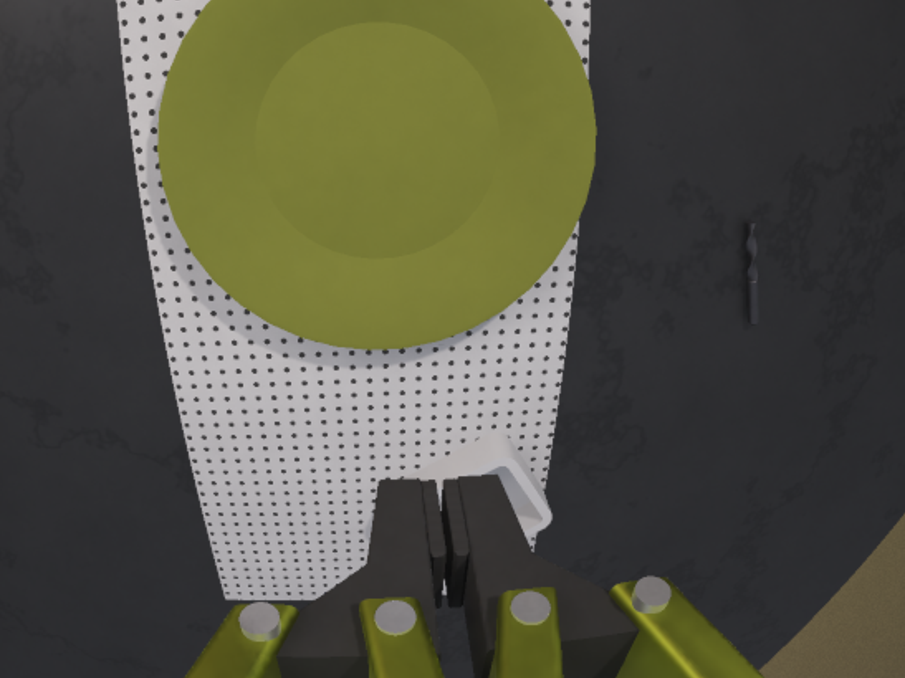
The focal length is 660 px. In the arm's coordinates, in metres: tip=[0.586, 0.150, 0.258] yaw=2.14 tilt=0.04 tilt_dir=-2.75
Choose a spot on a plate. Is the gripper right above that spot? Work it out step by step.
Plate: pixel (376, 138)
Spot straight below the gripper: (375, 148)
Error right in the image ≈ 0.001 m
Error up in the image ≈ 0.005 m
Image right, in the arm's axes = (cos(yaw), sin(yaw)) = (cos(2.14), sin(2.14)) = (-0.539, 0.842)
Image up, in the arm's axes = (-sin(yaw), cos(yaw)) = (-0.842, -0.539)
Move = error right * image right + error up * image up = 0.001 * (-0.539, 0.842) + 0.005 * (-0.842, -0.539) = (-0.005, -0.002) m
New position = tip + move = (0.586, 0.150) + (-0.005, -0.002) = (0.581, 0.148) m
Distance to move = sqrt((-0.005)^2 + (-0.002)^2) = 0.005 m
Lined up (within 0.02 m)? 0.005 < 0.02, so yes
